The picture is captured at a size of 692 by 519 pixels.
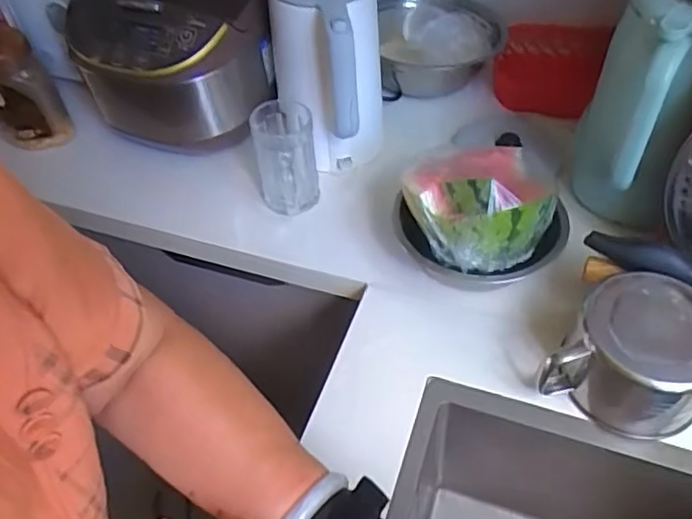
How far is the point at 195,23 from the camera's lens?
746mm

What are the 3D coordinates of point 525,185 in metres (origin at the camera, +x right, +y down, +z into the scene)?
(0.198, -0.082, 0.660)

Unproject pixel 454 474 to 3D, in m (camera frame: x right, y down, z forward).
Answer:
(0.129, 0.256, 0.720)

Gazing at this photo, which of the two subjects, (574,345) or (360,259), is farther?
(360,259)

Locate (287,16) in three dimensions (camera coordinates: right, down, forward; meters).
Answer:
(-0.067, -0.279, 0.690)

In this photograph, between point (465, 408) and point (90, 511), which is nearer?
point (90, 511)

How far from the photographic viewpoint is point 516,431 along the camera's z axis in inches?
23.54

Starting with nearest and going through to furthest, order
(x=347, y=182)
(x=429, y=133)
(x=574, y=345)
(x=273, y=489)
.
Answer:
(x=273, y=489), (x=574, y=345), (x=347, y=182), (x=429, y=133)

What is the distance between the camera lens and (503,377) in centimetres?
62.2

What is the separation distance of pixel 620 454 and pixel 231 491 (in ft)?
1.302

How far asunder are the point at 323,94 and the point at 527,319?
0.357 meters

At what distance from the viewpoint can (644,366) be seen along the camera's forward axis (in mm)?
526

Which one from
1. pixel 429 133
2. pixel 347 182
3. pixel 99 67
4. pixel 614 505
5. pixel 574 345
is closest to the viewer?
pixel 574 345

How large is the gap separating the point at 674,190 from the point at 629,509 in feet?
1.118

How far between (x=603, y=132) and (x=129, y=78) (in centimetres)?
55.9

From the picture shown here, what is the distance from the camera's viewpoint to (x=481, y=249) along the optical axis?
0.622m

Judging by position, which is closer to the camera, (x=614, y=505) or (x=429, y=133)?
(x=614, y=505)

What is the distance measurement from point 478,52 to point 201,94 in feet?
1.415

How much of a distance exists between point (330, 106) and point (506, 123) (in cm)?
33.1

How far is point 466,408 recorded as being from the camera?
1.993ft

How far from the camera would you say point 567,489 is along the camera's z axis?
0.651 meters

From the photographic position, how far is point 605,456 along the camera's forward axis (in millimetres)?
576

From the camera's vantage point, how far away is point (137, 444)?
0.374 meters
